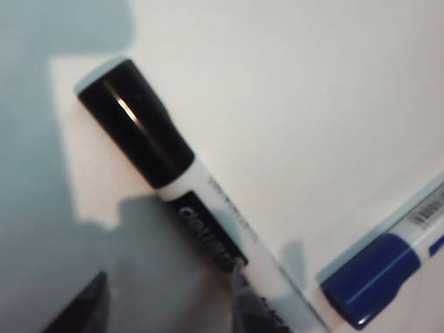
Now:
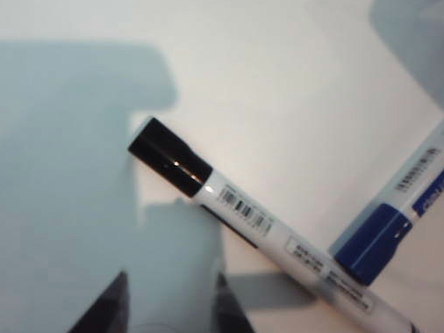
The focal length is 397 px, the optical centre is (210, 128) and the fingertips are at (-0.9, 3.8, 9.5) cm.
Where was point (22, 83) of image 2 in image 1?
out of view
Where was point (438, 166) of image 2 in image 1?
out of view
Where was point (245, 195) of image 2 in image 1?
[227, 197]
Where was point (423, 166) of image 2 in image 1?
out of view
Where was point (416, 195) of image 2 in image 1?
[433, 233]
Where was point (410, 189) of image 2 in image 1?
[428, 225]
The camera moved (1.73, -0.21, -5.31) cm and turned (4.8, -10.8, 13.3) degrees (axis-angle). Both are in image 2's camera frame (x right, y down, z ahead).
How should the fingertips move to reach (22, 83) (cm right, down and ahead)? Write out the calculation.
In image 1: out of view, so can't triangulate
Depth by eye ≈ 15.4 cm
Right of the camera = (x - centre x) · depth / focal length = (22 - 210) · 15.4 / 397 = -7.3 cm
Down from the camera = (y - centre y) · depth / focal length = (83 - 128) · 15.4 / 397 = -1.7 cm
From the fingertips = (right, down, depth) - fingertips = (-7.3, -1.7, 15.4) - (-0.9, 3.8, 9.5) = (-6.4, -5.5, 5.9) cm
Between the fingers? no
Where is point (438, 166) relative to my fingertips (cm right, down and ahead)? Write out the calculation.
In image 1: out of view, so can't triangulate
Depth by eye ≈ 16.4 cm
Right of the camera = (x - centre x) · depth / focal length = (438 - 210) · 16.4 / 397 = 9.4 cm
Down from the camera = (y - centre y) · depth / focal length = (166 - 128) · 16.4 / 397 = 1.6 cm
From the fingertips = (right, down, depth) - fingertips = (9.4, 1.6, 16.4) - (-0.9, 3.8, 9.5) = (10.3, -2.2, 6.9) cm
Between the fingers? no
